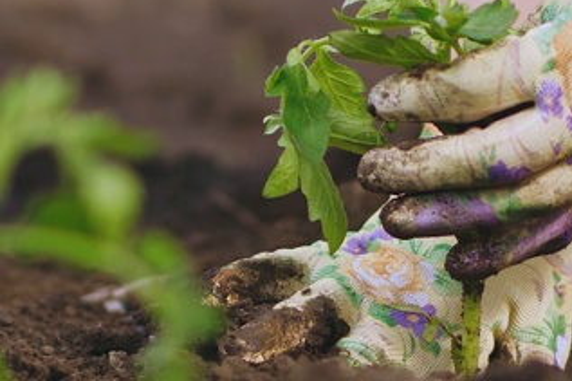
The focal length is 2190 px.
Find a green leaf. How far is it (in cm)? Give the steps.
Position in the image: (383, 49)
Opposite edges: (329, 38), (446, 60)
Size in the image = √((446 − 329)² + (60 − 38)²) = 119 px
Real size ≈ 4.7 cm
Depth = focal length × real size ÷ size in the image = 2190 × 4.7 ÷ 119 = 86.5 cm
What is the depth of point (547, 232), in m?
0.888
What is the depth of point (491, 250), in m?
0.881
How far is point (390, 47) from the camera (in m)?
0.861
